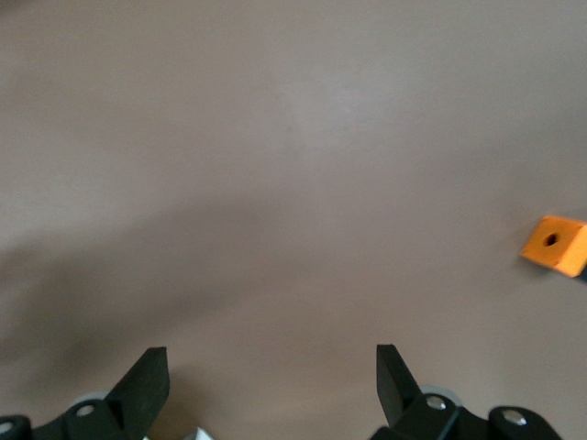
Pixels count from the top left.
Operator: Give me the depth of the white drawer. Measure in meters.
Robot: not in the image
Operator: Report the depth value at point x=382, y=227. Measure in meters.
Robot: 0.54 meters
Operator: Give the pixel coordinates of the orange block.
Robot: x=555, y=245
Operator: What's the depth of point x=300, y=178 in this frame? Measure in meters.
Robot: 0.52 meters
